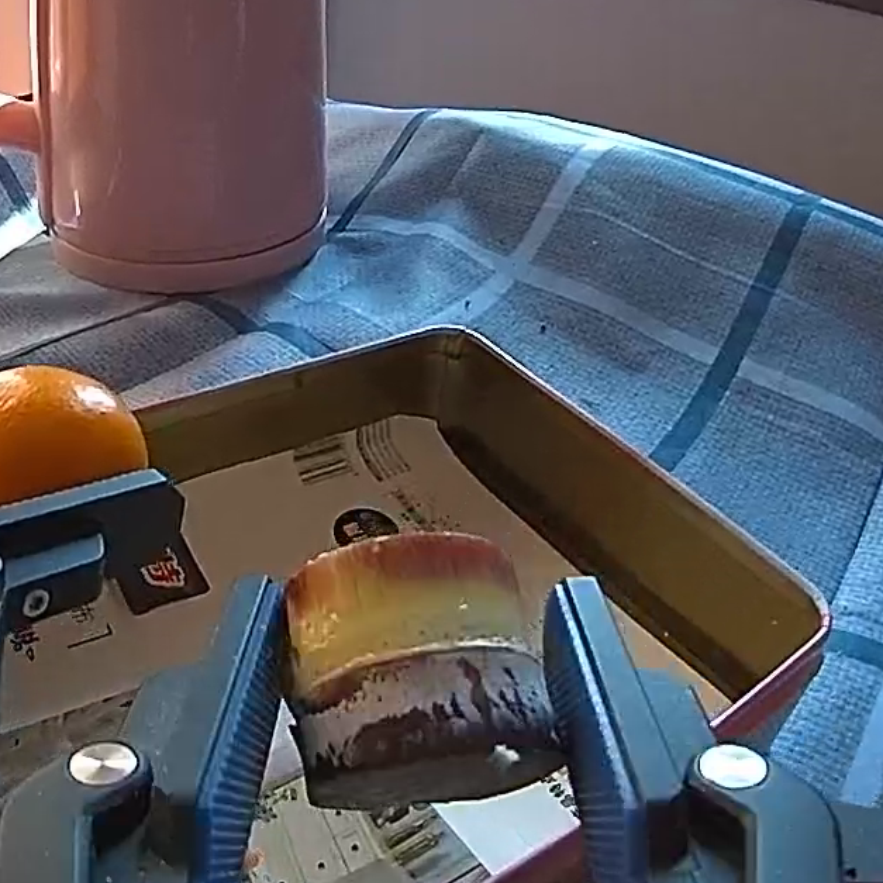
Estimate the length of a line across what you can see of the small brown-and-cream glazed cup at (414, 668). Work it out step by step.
True size: about 3.1 cm
Opposite edges: (288, 690), (538, 648)
Apparent size = sqrt((538 - 288)^2 + (690 - 648)^2) = 254 px
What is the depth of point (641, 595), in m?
0.227
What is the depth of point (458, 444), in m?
0.281
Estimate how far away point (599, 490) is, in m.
0.231
